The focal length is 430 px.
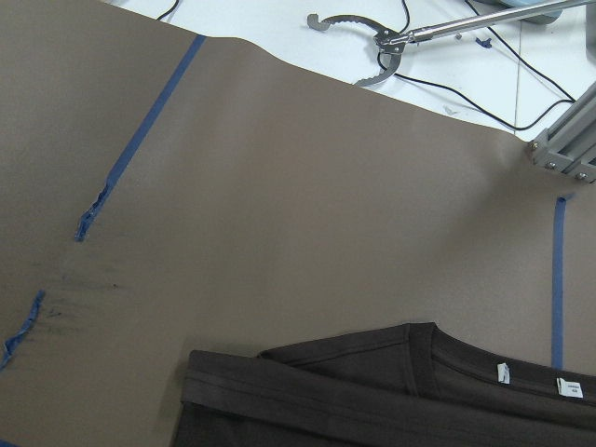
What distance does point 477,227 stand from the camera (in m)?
0.400

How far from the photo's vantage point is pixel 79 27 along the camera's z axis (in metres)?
0.442

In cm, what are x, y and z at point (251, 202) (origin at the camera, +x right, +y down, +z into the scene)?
(-4.1, -2.1, 37.9)

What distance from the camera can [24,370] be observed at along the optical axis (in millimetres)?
294

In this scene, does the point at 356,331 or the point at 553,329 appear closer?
the point at 356,331

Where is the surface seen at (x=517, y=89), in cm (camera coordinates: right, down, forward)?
(32.9, -20.5, 64.9)

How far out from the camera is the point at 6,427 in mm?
277

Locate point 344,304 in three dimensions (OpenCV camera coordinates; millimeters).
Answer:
(37, 63, 348)

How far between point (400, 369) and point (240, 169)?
21.5cm

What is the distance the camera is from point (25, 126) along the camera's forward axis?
38.0cm

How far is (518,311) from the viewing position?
367 mm

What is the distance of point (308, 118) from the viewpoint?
0.430 meters

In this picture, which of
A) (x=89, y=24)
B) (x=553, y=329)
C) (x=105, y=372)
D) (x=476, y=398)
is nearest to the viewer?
(x=105, y=372)

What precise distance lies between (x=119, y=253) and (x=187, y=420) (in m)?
0.136

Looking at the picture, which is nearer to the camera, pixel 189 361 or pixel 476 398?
pixel 189 361

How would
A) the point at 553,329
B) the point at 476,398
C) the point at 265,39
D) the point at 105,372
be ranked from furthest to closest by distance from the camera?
the point at 265,39
the point at 553,329
the point at 476,398
the point at 105,372

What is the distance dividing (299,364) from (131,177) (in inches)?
8.28

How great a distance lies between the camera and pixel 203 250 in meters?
0.352

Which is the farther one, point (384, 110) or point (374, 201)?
point (384, 110)

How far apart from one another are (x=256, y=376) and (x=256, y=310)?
50mm

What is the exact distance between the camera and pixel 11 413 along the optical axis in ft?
0.921

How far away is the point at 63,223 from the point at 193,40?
0.769ft

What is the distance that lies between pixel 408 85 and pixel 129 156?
0.412 meters
